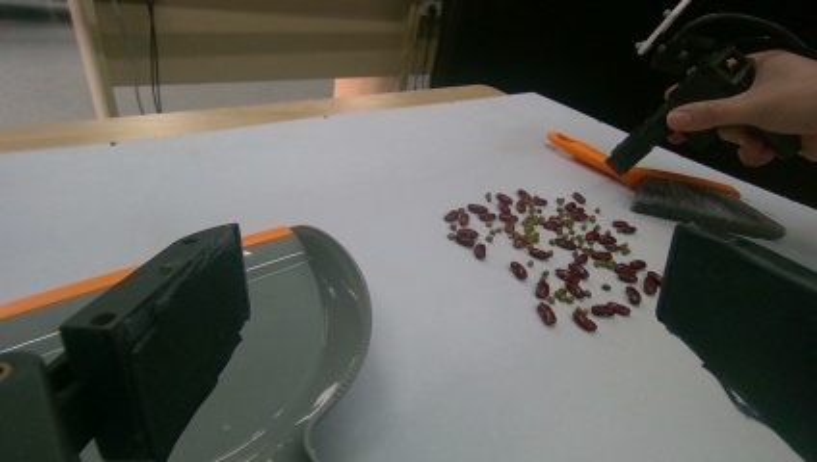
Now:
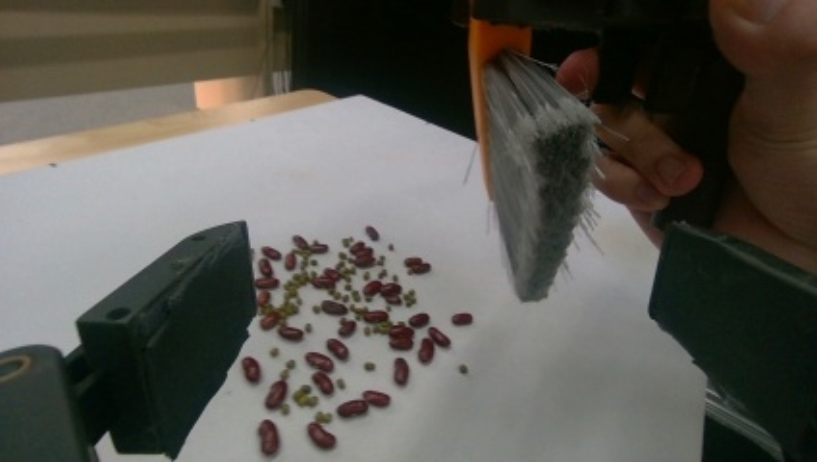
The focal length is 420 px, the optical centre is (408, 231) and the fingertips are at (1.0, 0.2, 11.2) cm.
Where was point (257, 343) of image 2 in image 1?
[515, 255]
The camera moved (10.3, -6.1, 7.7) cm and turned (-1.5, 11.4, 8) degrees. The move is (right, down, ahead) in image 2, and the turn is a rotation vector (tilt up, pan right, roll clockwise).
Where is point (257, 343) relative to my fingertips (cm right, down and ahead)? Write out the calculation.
Same point in image 1: (515, 255)
Lens distortion: small
Without the rotation = (515, 255) rotated by (1.5, -11.4, -8) degrees = (431, 234)
Disparity in x = 431 - 257 = 174 px
Pixels from centre = 431 - 408 = 23 px
Depth = (focal length * move right - pixels from centre * move ahead) / disparity = (420 * 10.3 - 23 * 7.7) / 174 = (4326 - 177.1) / 174 = 4148.9 / 174 = 23.8 cm
Right of the camera = (x - centre x) * depth / focal length = (257 - 408) * 23.8 / 420 = -8.6 cm
Down from the camera = (y - centre y) * depth / focal length = (343 - 231) * 23.8 / 420 = 6.3 cm
Offset = (right, down, depth) - fingertips = (-8.6, 6.3, 23.8) - (1.0, 0.2, 11.2) = (-9.6, 6.1, 12.6) cm
Would the fingertips close on that exact spot? no
